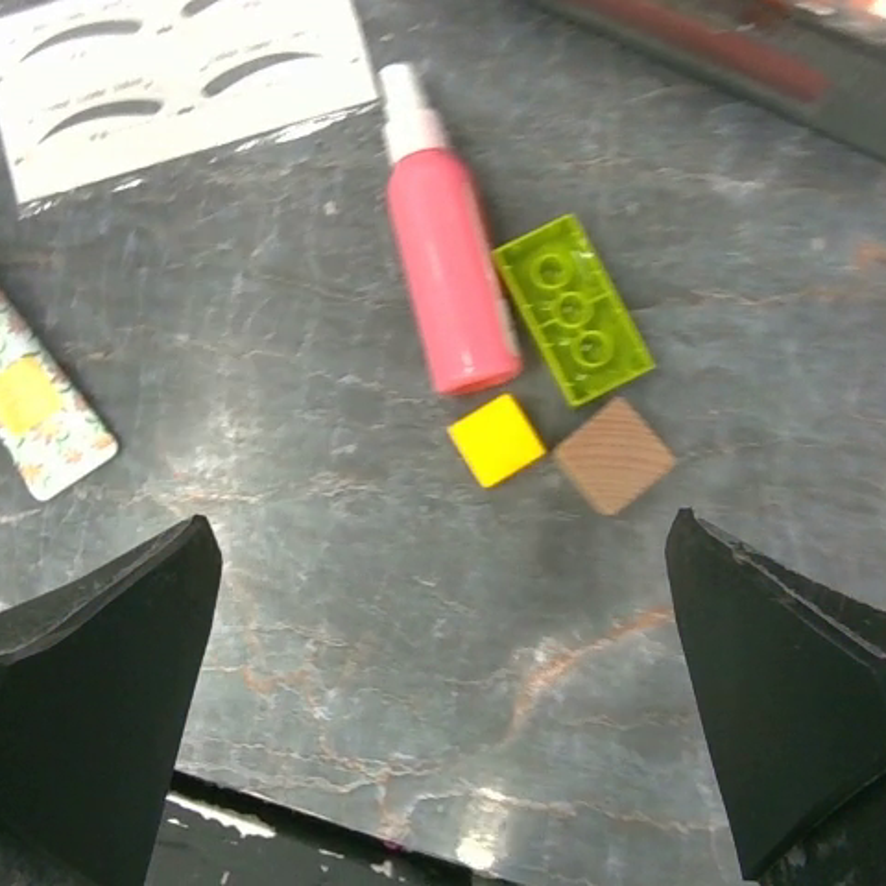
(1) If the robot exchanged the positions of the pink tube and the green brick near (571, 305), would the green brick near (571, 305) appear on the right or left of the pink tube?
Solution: left
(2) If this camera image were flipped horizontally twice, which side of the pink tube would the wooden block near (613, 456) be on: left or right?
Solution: right
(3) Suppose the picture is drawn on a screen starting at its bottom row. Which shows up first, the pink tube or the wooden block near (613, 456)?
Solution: the wooden block
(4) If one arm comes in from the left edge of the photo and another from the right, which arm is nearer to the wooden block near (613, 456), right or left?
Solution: right
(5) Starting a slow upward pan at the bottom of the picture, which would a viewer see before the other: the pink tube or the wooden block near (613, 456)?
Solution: the wooden block
